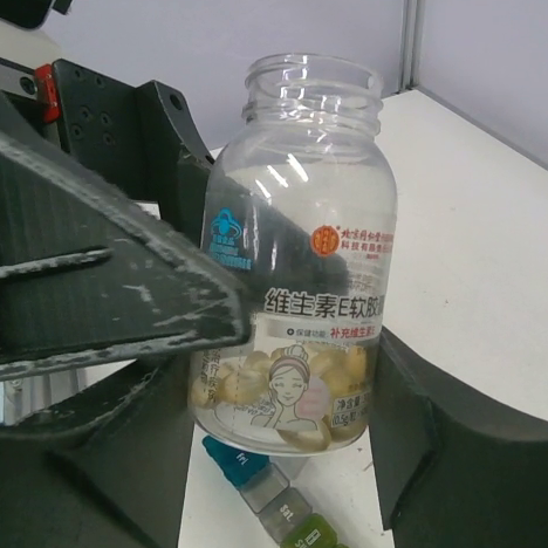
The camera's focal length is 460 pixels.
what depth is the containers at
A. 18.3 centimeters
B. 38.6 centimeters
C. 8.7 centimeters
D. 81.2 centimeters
B
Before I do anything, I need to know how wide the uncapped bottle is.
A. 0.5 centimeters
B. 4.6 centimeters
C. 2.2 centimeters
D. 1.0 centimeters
B
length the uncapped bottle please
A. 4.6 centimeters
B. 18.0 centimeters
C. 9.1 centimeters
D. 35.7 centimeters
C
